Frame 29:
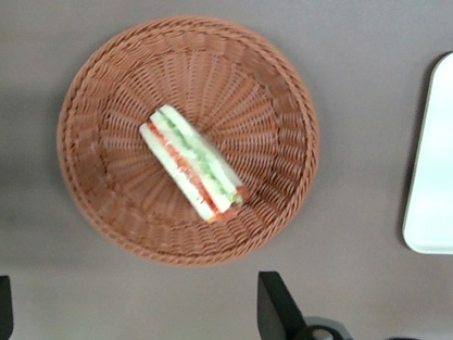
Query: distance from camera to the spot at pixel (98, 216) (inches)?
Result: 19.4 inches
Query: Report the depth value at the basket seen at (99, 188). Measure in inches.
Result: 19.9 inches
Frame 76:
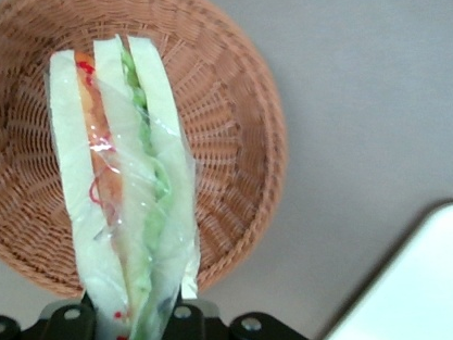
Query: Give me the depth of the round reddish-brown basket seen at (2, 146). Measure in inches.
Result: 14.9 inches
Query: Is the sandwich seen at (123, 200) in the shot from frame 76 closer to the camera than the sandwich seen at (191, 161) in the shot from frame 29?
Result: yep
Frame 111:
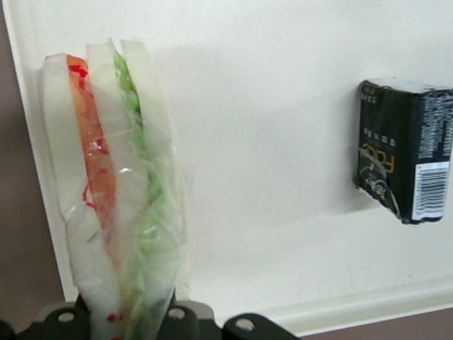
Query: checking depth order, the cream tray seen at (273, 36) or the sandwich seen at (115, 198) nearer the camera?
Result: the sandwich
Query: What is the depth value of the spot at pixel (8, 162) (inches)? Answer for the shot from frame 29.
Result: 20.4 inches
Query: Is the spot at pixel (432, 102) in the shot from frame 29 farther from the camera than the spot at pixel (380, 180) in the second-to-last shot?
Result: yep
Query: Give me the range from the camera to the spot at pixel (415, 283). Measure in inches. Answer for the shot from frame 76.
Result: 17.4 inches
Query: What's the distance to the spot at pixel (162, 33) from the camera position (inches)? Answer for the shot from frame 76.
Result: 13.8 inches
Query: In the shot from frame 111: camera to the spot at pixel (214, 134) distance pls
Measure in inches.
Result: 10.2 inches
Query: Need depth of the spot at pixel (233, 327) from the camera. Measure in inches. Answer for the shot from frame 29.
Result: 24.8 inches
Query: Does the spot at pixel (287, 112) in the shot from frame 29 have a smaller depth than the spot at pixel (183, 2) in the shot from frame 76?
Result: nope
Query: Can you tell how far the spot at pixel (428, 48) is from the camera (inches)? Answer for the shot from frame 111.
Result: 10.7 inches
